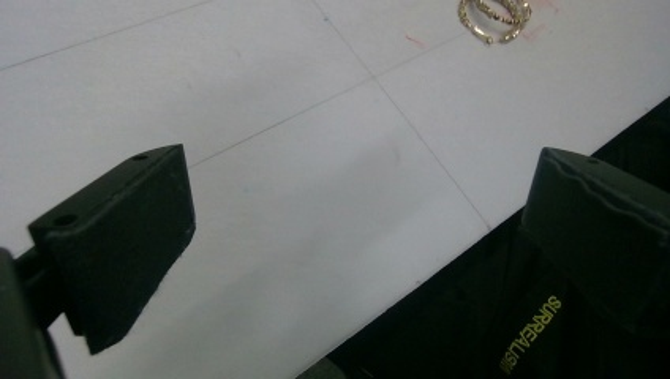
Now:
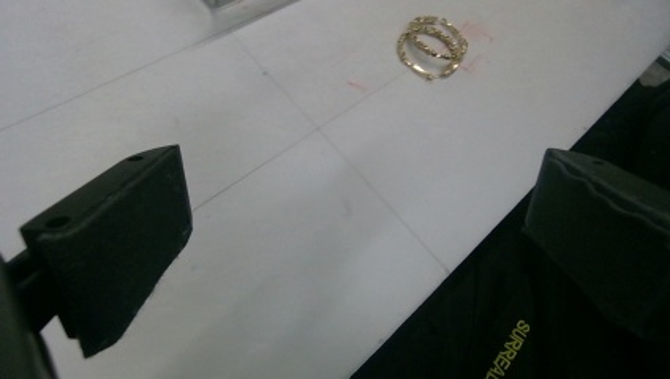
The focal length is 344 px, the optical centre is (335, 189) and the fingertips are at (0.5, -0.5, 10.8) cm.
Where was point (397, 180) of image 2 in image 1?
[447, 136]
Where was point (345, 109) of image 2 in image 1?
[401, 62]
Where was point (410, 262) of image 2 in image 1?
[453, 215]
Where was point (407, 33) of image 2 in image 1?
out of view
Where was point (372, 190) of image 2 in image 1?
[421, 141]
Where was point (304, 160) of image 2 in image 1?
[357, 105]
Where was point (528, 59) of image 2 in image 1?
[593, 33]
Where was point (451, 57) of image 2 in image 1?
[513, 22]
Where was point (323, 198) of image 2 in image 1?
[373, 142]
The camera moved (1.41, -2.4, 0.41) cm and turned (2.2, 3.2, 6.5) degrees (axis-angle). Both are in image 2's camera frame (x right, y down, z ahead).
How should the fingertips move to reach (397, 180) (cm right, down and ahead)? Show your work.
Match in image 1: (447, 136)
Lens distortion: small
With the camera's turn undone = (447, 136) rotated by (-2.2, -3.2, -6.5) degrees = (420, 139)
Disparity in y = 139 − 180 = -41 px
Pixels from centre = 139 − 189 = -50 px
Depth = (focal length × move down − pixels from centre × move ahead) / disparity = (344 × (-2.4) − (-50) × 0.41) / (-41) = (-825.6 − (-20.5)) / (-41) = -805.1 / (-41) = 19.6 cm
Right of the camera = (x − centre x) × depth / focal length = (397 − 335) × 19.6 / 344 = 3.5 cm
Down from the camera = (y − centre y) × depth / focal length = (180 − 189) × 19.6 / 344 = -0.5 cm
Offset = (right, down, depth) − fingertips = (3.5, -0.5, 19.6) − (0.5, -0.5, 10.8) = (3.0, 0.0, 8.8) cm
Between the fingers? no
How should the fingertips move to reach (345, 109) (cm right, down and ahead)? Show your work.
Match in image 1: (401, 62)
Lens distortion: small
With the camera's turn undone = (401, 62) rotated by (-2.2, -3.2, -6.5) degrees = (367, 72)
Disparity in y = 72 − 109 = -37 px
Pixels from centre = 72 − 189 = -117 px
Depth = (focal length × move down − pixels from centre × move ahead) / disparity = (344 × (-2.4) − (-117) × 0.41) / (-37) = (-825.6 − (-47.97)) / (-37) = -777.63 / (-37) = 21.0 cm
Right of the camera = (x − centre x) × depth / focal length = (345 − 335) × 21.0 / 344 = 0.6 cm
Down from the camera = (y − centre y) × depth / focal length = (109 − 189) × 21.0 / 344 = -4.9 cm
Offset = (right, down, depth) − fingertips = (0.6, -4.9, 21.0) − (0.5, -0.5, 10.8) = (0.1, -4.4, 10.2) cm
Between the fingers? no
